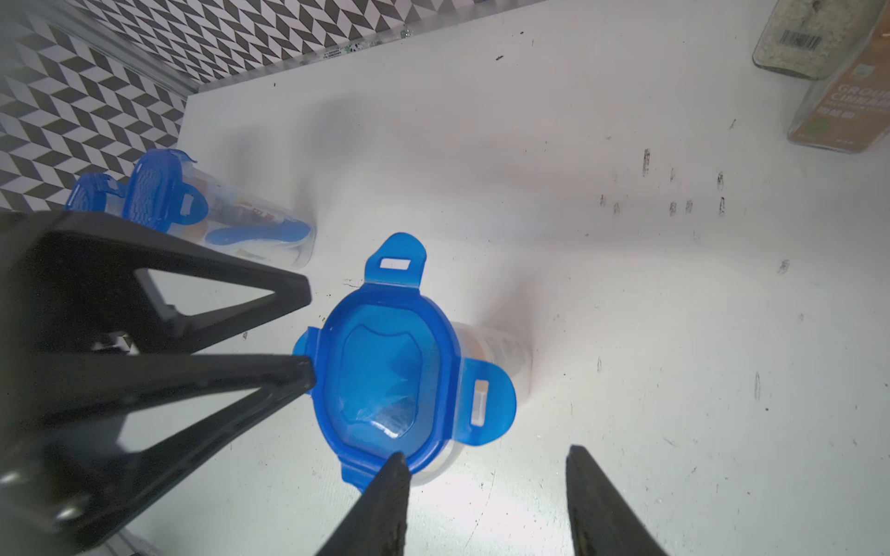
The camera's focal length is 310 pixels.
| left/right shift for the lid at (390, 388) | left: 0.04 m |
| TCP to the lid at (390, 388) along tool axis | 0.05 m |
